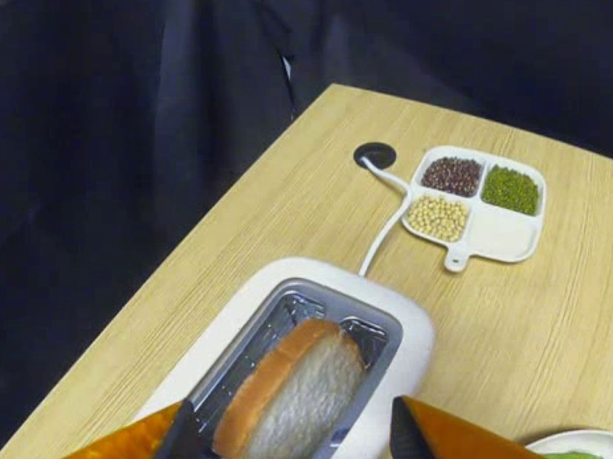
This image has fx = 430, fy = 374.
- How much farther into the scene does the spot at pixel (x=417, y=267) lie than the white toaster at (x=404, y=330)? A rough figure will do.
- About 222mm.
- How much farther into the scene does the spot at pixel (x=56, y=110) lie than the spot at pixel (x=526, y=373)? A rough figure will do.
- About 265mm.
- How much farther into the scene does the white divided tray at (x=510, y=237) lie than the white plate at (x=600, y=445)? A rough figure will do.
- About 176mm.
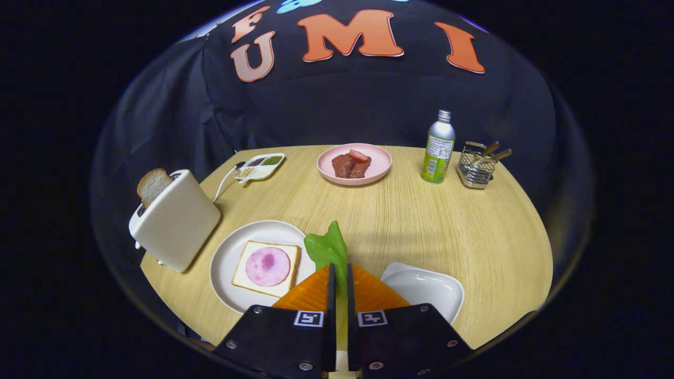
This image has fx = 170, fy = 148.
- How much farther into the scene does the desk at (x=400, y=210) lie than the spot at pixel (x=409, y=246)? A rough figure will do.
- About 64mm.
- How much farther into the scene does the spot at pixel (x=244, y=299) lie than the spot at pixel (x=304, y=312)? A rough figure will do.
- About 127mm.
